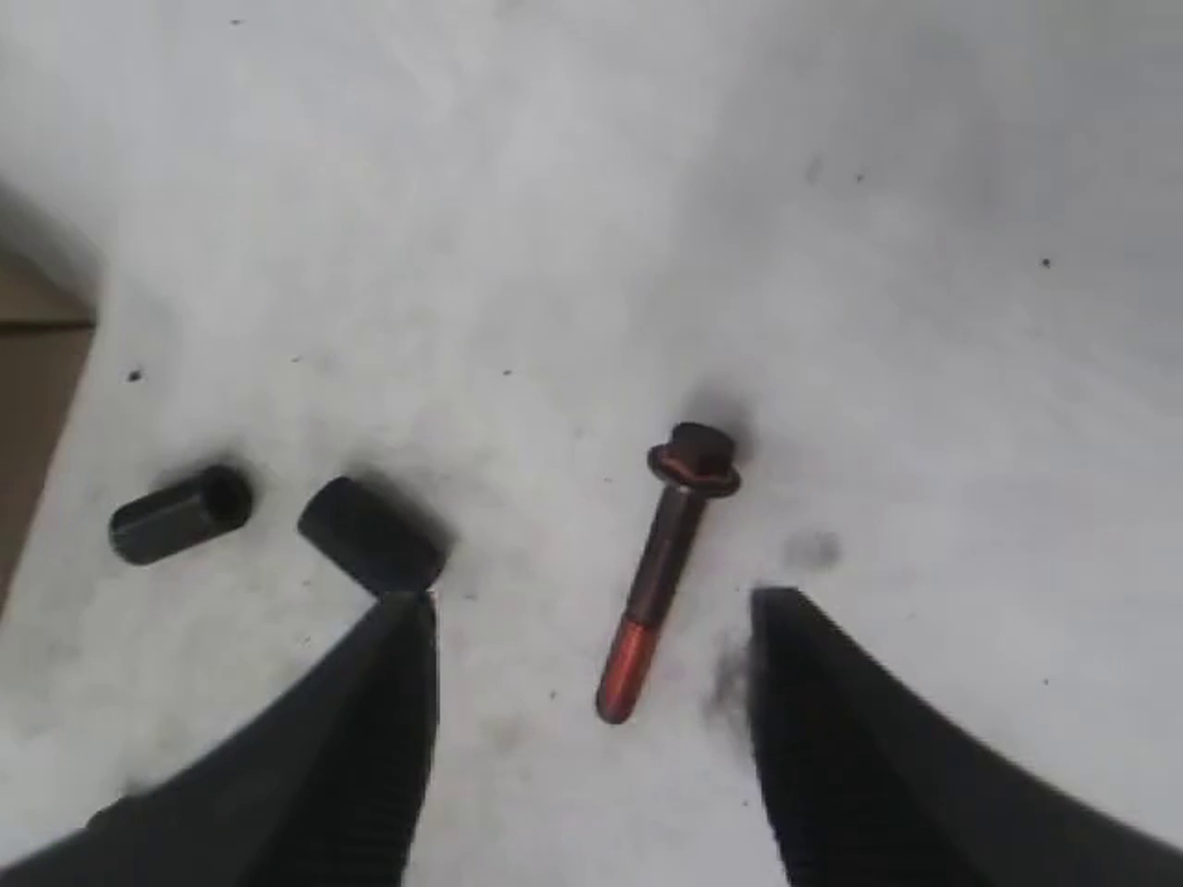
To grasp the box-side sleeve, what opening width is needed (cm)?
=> 1.7
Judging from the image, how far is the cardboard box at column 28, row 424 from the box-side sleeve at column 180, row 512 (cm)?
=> 6.2
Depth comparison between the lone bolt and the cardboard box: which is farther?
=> cardboard box
